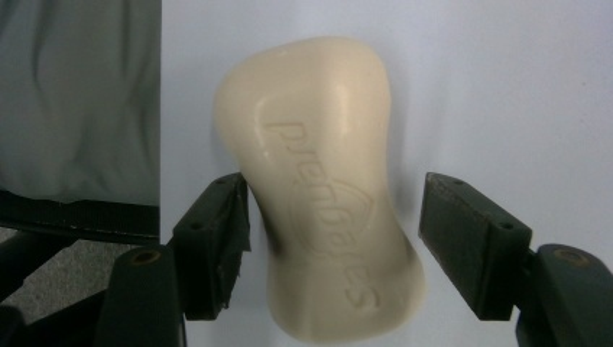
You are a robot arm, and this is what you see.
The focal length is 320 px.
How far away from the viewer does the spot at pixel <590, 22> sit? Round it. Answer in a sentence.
In camera coordinates, the spot at pixel <590, 22> has a depth of 10 cm.
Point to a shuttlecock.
No shuttlecock in view, so I can't say.
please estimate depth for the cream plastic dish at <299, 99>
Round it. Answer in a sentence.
I can't tell, because I don't see any cream plastic dish.
